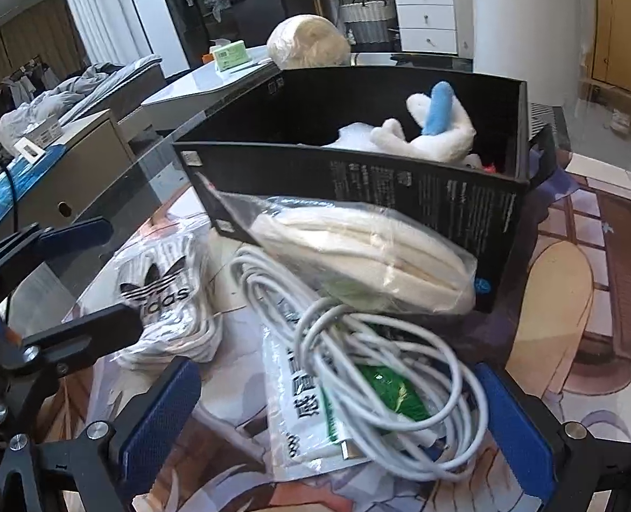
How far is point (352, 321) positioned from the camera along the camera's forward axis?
11.5cm

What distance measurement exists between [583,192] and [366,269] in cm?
19.9

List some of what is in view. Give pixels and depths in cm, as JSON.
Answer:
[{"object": "green-and-white packet", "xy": [315, 413], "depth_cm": 12.4}, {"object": "white-and-blue plush toy", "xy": [433, 128], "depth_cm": 15.9}]

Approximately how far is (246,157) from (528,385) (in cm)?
16.2

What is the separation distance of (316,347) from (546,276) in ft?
0.415

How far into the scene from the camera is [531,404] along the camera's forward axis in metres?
0.069

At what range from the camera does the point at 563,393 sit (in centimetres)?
10.3

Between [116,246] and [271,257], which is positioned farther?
[116,246]

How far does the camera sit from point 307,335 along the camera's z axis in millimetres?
114

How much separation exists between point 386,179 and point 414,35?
2055mm

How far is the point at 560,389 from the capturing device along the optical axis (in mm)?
104

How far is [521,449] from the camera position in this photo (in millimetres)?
62

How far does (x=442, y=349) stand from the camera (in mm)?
101

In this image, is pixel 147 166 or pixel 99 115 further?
pixel 99 115

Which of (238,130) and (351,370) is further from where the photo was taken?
(238,130)

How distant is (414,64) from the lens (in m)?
0.433

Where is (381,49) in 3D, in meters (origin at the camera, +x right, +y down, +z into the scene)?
(0.411, -1.360, 1.828)

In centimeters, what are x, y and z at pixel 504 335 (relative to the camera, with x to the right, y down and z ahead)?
(8.5, 3.6, 12.9)
